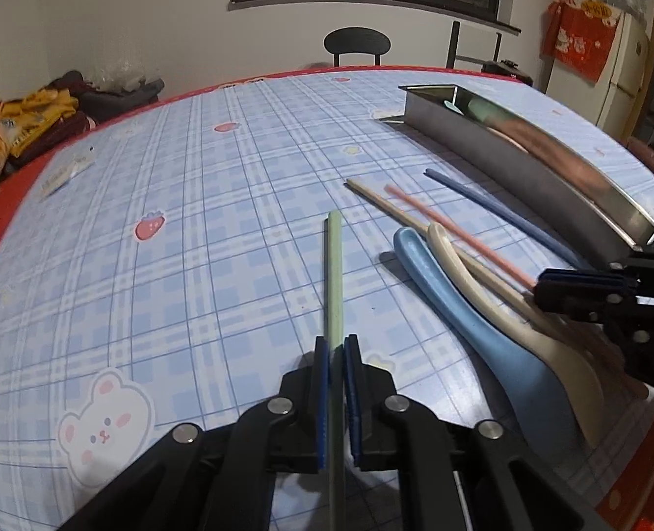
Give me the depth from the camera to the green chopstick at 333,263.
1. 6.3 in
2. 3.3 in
1. 6.3 in
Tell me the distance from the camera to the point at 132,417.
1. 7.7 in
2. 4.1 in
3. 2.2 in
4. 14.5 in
2. 4.1 in
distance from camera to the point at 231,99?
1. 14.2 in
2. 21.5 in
1. 14.2 in
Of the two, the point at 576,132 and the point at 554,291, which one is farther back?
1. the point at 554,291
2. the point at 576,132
2. the point at 576,132
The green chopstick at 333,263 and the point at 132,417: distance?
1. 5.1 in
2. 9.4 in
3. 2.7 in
1. 5.1 in
